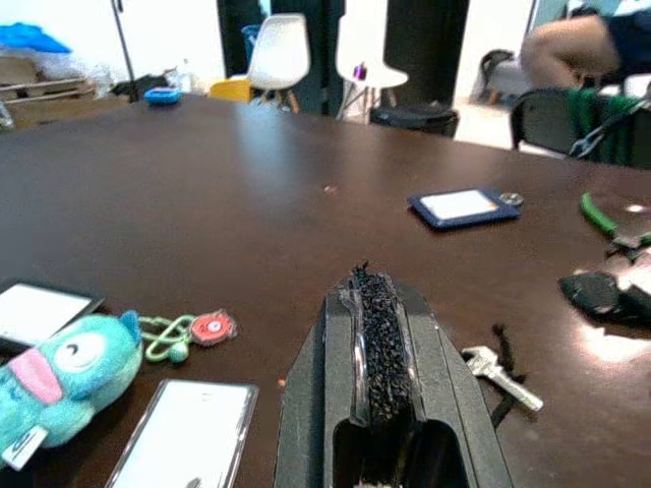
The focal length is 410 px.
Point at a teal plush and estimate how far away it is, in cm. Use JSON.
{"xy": [66, 378], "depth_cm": 18.8}
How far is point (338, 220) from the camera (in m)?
0.406
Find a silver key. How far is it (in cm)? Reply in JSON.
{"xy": [482, 363], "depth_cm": 24.3}
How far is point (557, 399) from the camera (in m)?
0.224
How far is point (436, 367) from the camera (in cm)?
7.3
